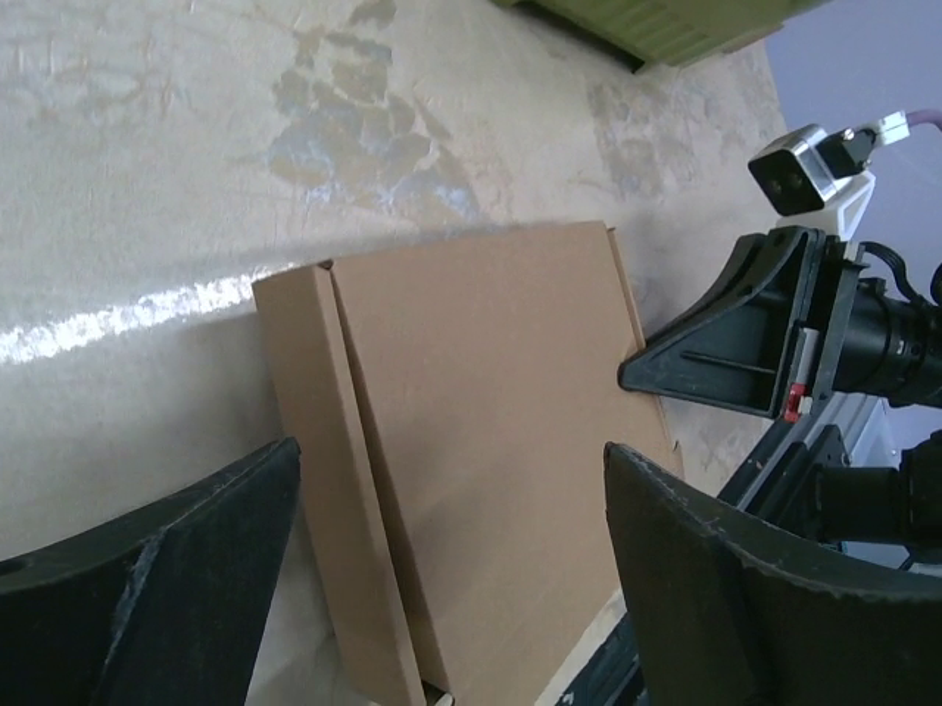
The gripper tips — how far from the plain brown cardboard paper box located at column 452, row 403 in inches?

1.6 inches.

Does the end effector have to travel left to line up with the olive-green plastic bin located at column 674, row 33?

No.

How far forward of the tool tip is the olive-green plastic bin, along the tool axis in inches?

11.4 inches.

